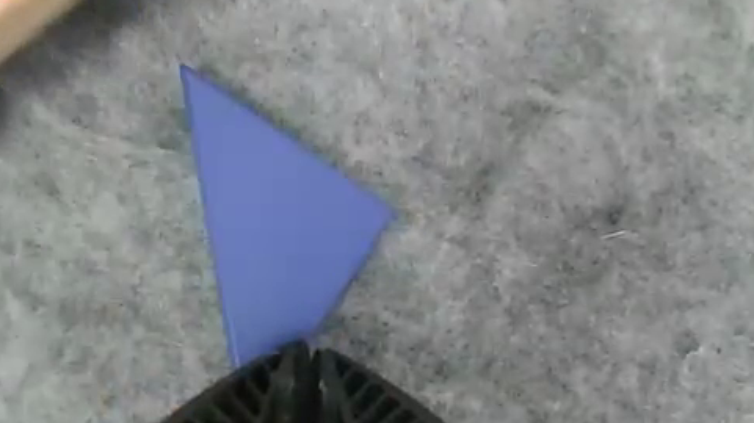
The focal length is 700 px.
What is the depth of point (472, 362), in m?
0.14
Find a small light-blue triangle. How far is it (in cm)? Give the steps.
Pixel: (293, 226)
Edge pixels: (206, 217), (366, 188)
Span in pixels = sqrt((366 - 206)**2 + (217 - 188)**2) = 163 px
Actual span ~ 3.1 cm
Depth = focal length * actual span / span in pixels = 700 * 3.1 / 163 = 13.3 cm
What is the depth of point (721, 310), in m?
0.15
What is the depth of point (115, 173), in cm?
13.3
